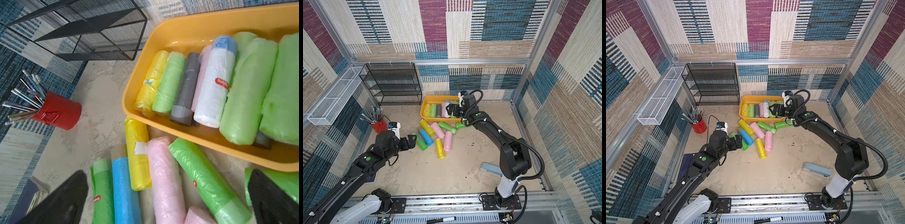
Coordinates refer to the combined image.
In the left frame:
measured fingertip distance to the light green roll at x=294, y=87: 19.7 centimeters.
fingertip-to-white roll at x=213, y=95 distance: 18.5 centimeters.
